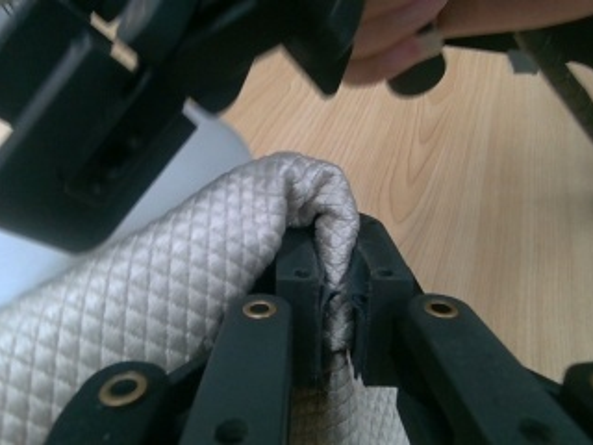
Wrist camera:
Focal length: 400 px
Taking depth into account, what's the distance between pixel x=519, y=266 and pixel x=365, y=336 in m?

0.189

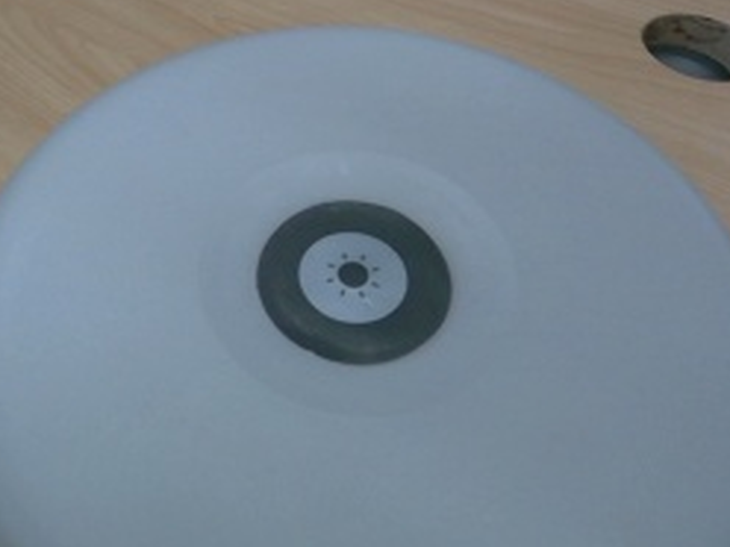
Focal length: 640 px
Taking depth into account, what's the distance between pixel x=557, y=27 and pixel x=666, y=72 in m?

0.050

